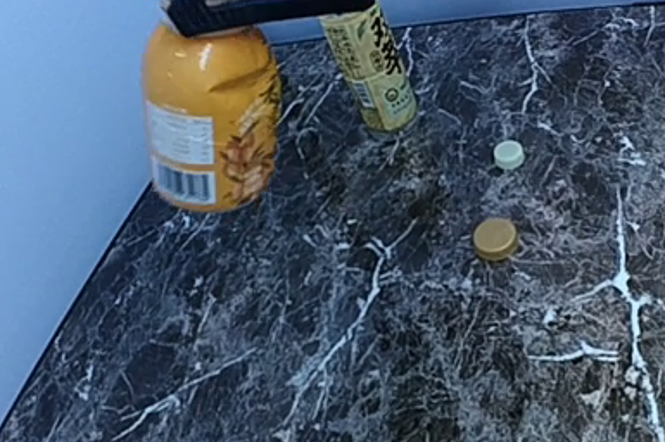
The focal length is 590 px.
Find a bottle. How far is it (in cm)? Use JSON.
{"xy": [213, 83], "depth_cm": 26.6}
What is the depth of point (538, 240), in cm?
48.8
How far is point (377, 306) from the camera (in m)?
0.512
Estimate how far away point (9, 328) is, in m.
0.634
